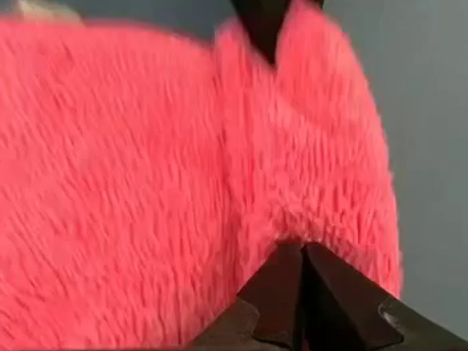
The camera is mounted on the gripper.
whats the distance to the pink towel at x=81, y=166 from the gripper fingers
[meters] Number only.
0.062

